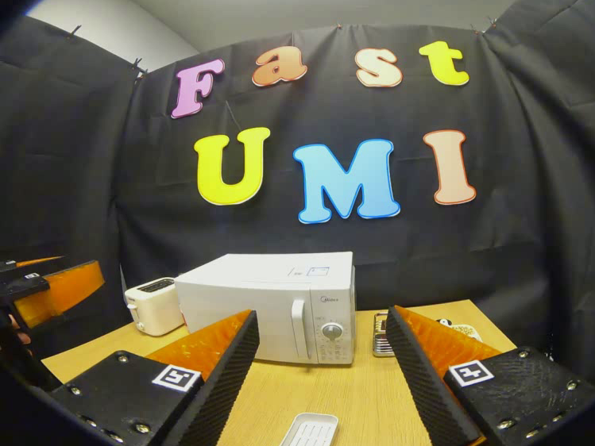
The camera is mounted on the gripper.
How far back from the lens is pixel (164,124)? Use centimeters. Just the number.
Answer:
97.6
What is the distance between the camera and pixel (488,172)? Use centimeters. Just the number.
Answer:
69.6
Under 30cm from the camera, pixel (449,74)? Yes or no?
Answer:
No
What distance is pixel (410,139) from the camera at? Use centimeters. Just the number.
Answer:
77.1
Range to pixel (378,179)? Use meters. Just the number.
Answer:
0.804
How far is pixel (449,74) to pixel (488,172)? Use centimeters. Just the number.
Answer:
47.7
